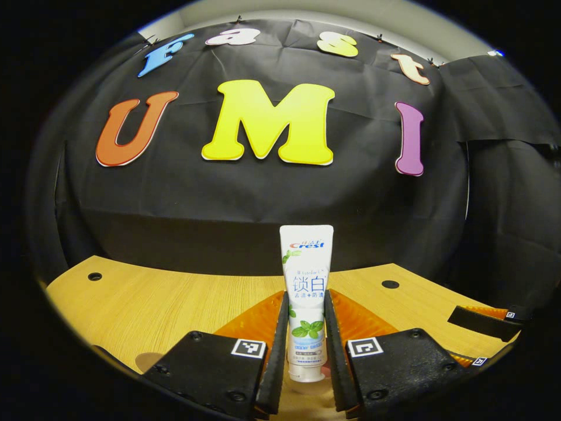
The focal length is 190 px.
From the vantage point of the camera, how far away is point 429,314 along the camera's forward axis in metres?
0.247

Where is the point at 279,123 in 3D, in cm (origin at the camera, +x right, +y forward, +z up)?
(-1.1, 44.6, 25.9)

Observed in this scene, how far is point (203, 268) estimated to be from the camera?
452 mm

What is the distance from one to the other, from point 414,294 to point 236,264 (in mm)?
480

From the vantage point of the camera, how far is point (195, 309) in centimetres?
29.6

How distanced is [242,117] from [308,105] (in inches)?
7.41

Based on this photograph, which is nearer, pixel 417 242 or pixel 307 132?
pixel 307 132

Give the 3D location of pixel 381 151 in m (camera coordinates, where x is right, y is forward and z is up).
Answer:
(0.308, 0.492, 0.212)

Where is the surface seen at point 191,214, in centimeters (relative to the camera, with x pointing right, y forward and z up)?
(-22.2, 42.7, -0.9)

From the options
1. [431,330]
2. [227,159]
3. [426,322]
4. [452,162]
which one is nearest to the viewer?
[431,330]

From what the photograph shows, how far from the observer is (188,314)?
274mm

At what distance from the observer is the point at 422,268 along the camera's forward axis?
548 mm

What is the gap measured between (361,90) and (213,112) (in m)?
0.490

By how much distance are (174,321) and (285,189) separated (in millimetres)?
419

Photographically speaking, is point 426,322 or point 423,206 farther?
point 423,206

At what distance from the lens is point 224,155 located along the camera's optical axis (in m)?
0.440

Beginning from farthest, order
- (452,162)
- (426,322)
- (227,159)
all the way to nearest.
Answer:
(452,162) → (227,159) → (426,322)

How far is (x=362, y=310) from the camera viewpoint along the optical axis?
0.095 metres

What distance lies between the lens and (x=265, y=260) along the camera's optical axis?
1.560 feet

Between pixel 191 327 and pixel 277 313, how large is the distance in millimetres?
257

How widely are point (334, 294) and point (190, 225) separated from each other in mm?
406

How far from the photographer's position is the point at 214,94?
1.368 ft

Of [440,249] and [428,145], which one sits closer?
[428,145]
